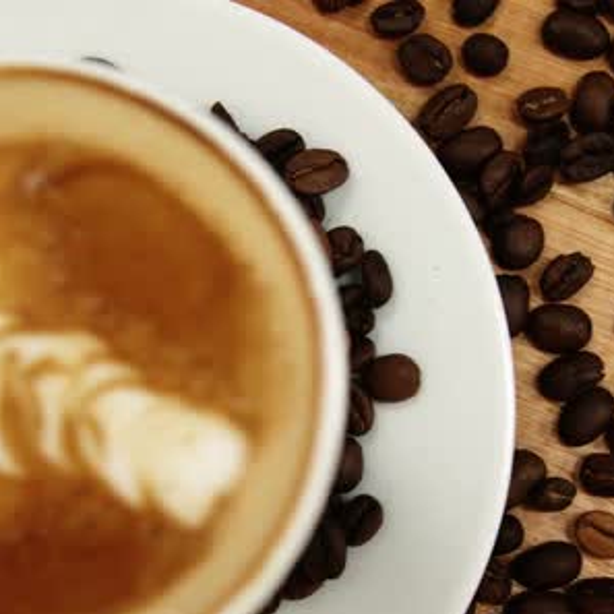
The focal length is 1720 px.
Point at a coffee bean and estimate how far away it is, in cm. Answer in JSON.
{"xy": [546, 565], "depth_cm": 28.6}
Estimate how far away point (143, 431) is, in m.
0.213
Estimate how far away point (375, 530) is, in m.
0.256
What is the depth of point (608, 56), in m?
0.297
